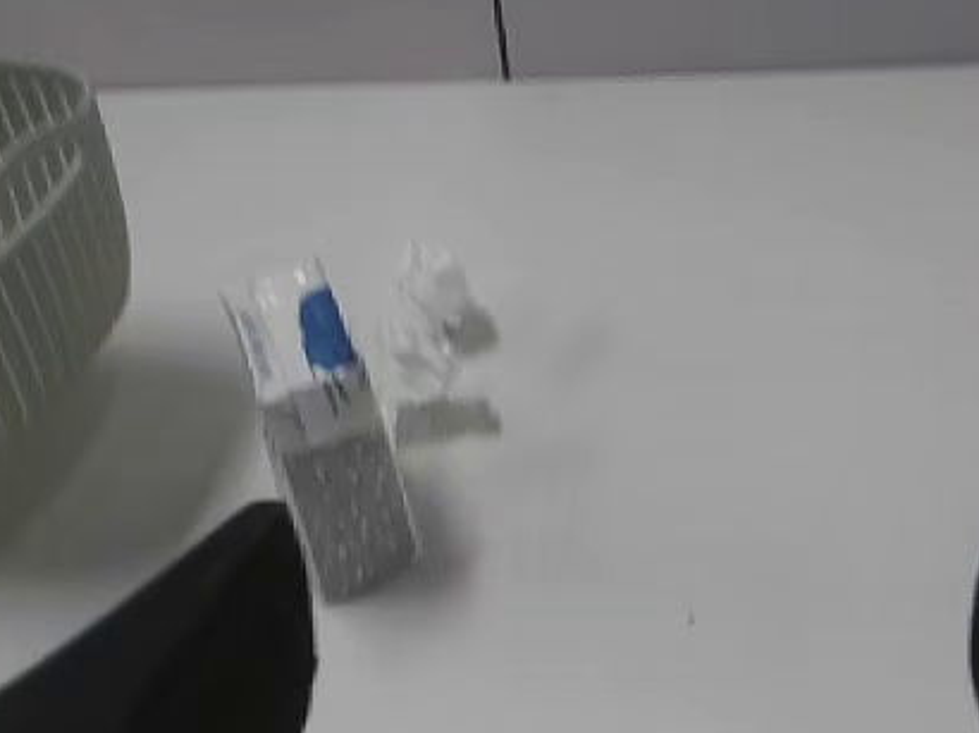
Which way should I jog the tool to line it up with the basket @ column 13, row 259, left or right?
left

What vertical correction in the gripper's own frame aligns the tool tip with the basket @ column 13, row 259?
down 60 millimetres

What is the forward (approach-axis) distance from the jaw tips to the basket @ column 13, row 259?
270 millimetres

